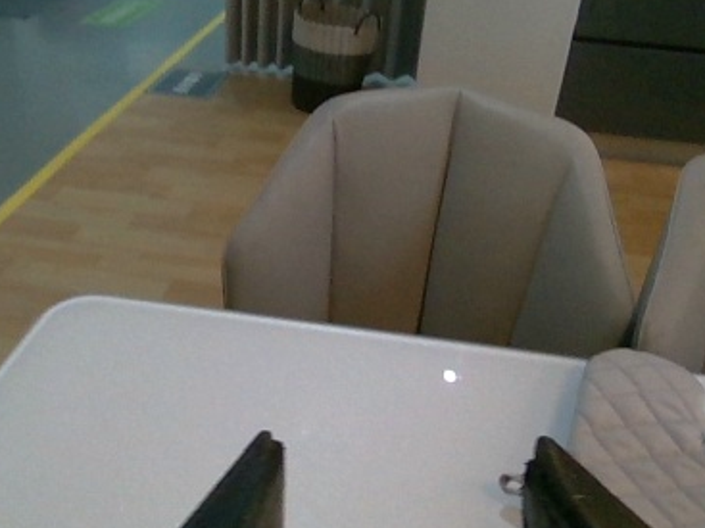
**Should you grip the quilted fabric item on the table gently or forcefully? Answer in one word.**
Gently

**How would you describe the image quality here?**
The picture is somewhat dim, soft and grainy.

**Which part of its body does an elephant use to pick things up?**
An elephant picks things up with its trunk.

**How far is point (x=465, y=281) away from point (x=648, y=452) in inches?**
Straight line: 13.0 in.

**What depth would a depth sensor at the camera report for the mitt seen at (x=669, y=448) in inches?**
Maybe 23.6 in.

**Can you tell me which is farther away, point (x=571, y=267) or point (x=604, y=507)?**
My answer is point (x=571, y=267).

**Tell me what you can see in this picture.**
A shiny white table with a quilted fabric item on it stands in front of padded chairs, with a wood-look floor, a basket and a yellow floor line behind.

